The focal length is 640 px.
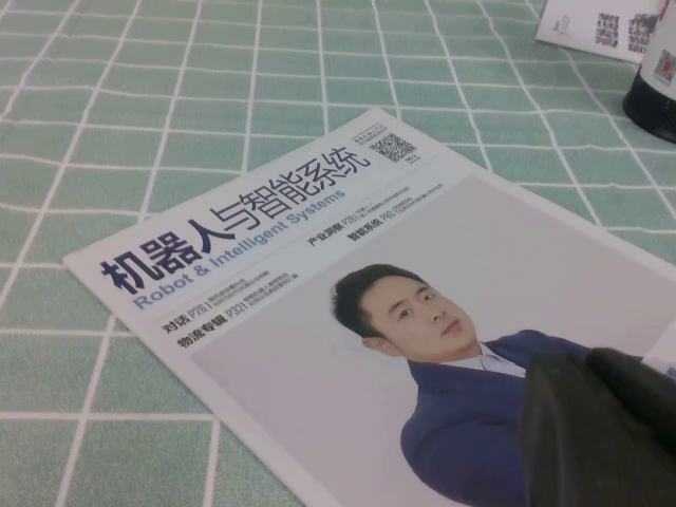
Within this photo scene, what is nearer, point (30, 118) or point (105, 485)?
point (105, 485)

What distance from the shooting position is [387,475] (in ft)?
0.75

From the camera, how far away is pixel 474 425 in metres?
0.25

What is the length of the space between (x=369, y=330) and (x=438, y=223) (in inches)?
3.39

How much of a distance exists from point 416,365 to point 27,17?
1.365 ft

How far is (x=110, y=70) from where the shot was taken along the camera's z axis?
43.7 cm

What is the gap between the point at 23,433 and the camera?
9.14 inches

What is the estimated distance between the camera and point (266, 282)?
0.30 meters

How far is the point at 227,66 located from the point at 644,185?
0.932 feet

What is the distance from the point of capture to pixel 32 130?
1.236 ft

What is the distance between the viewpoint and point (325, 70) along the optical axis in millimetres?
462

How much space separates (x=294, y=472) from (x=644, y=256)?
8.46 inches

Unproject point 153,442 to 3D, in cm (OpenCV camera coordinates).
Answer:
(-6.4, 6.6, 23.3)

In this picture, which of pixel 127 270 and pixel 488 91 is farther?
pixel 488 91

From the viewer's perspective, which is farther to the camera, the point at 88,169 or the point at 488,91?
the point at 488,91

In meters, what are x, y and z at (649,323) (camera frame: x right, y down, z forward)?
(0.145, 0.029, 0.294)

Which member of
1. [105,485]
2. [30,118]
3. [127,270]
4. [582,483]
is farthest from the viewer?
[30,118]

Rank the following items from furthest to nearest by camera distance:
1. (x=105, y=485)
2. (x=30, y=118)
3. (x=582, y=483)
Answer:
1. (x=30, y=118)
2. (x=105, y=485)
3. (x=582, y=483)

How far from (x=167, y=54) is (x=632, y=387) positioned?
1.416 feet

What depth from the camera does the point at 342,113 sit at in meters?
0.41

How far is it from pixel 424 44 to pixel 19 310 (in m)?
0.37

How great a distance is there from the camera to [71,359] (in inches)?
10.15

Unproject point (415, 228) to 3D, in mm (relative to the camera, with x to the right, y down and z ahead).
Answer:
(44, -17, 331)
